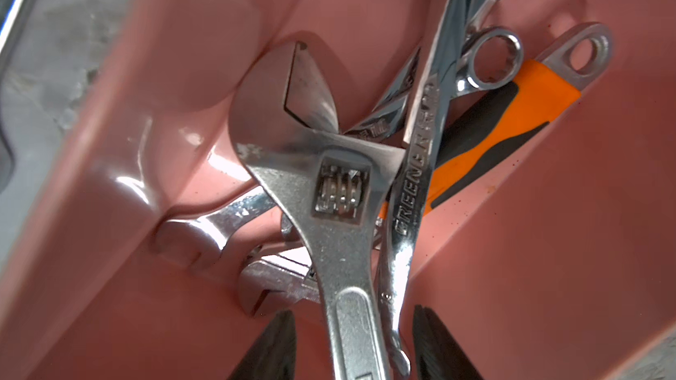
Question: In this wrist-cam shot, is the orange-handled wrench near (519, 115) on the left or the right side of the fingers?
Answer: Hmm, right.

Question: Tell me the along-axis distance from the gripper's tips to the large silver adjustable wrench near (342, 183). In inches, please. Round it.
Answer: 1 inch ahead.

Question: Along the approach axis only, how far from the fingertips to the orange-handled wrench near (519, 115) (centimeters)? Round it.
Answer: I'd say 5 centimeters.

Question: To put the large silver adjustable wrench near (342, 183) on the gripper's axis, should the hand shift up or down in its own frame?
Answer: It's up in the gripper's frame.

